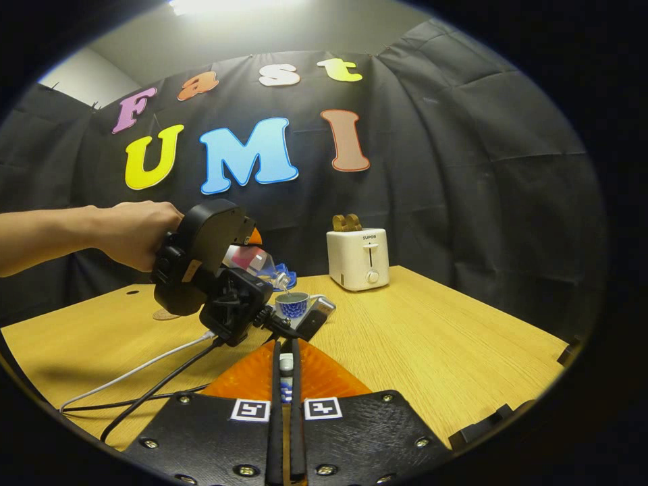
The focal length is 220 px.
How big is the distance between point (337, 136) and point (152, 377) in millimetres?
955

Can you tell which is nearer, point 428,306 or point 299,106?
point 428,306

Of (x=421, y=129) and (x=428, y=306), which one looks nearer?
(x=428, y=306)

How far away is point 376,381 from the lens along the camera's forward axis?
20.1cm

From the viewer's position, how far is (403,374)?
0.204 m

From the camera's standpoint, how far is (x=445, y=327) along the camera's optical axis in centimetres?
30.4

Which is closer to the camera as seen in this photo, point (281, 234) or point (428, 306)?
point (428, 306)

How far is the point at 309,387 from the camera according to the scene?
0.074 metres

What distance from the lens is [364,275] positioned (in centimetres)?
53.8

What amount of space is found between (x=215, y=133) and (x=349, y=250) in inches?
27.83

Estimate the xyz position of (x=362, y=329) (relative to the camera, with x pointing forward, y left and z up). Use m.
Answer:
(0.347, -0.072, -0.168)

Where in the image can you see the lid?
[286, 364]

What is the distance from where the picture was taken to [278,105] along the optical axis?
718mm

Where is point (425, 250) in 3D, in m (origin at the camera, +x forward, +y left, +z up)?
(0.776, -0.399, -0.031)

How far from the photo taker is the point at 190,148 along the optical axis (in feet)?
2.126

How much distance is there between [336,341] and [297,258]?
1.543 ft

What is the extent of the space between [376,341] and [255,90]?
3.589 ft

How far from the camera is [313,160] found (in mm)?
742
